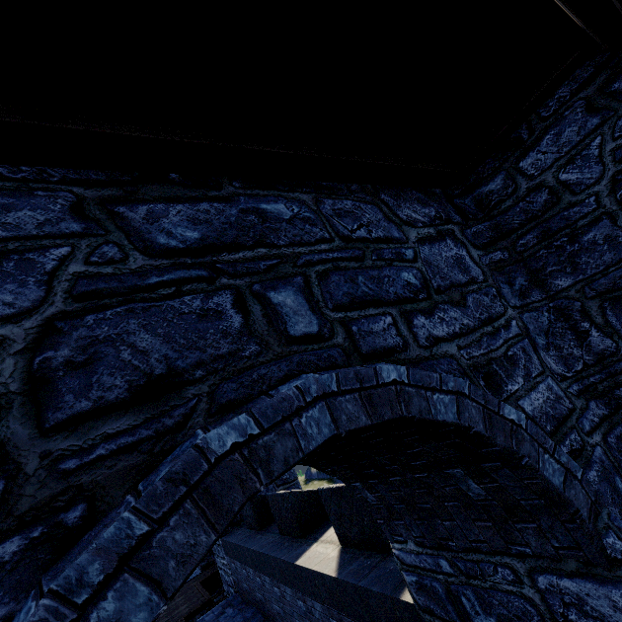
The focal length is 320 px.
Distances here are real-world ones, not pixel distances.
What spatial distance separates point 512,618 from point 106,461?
3135 millimetres

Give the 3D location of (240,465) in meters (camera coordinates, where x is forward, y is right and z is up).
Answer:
(1.20, -0.27, -0.58)

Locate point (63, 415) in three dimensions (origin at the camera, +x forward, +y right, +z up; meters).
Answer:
(1.12, -0.88, -0.37)

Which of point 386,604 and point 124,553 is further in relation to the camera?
point 386,604

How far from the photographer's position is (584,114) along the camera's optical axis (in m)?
2.72

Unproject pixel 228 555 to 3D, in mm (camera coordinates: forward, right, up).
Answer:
(10223, -2672, -7915)

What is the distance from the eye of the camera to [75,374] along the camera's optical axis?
1.19m

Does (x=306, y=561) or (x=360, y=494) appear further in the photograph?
(x=306, y=561)

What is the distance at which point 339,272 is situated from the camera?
2104 millimetres

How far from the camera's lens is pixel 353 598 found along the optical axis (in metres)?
4.29

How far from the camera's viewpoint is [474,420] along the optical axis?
185 cm

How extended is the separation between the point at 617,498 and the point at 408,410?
191 centimetres

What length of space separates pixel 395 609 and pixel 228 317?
13.6 ft

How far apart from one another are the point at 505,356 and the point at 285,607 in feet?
24.7

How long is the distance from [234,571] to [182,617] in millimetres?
4257

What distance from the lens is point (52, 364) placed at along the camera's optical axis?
1176mm

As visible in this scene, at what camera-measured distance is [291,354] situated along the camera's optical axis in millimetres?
1637

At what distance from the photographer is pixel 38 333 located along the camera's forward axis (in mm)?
1205

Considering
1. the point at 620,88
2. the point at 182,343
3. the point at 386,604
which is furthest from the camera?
the point at 386,604

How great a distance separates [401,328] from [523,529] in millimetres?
1623

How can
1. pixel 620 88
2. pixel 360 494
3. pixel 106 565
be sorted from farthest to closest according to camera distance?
pixel 360 494 > pixel 620 88 > pixel 106 565

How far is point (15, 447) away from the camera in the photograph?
1025 millimetres

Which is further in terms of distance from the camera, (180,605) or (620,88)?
(180,605)
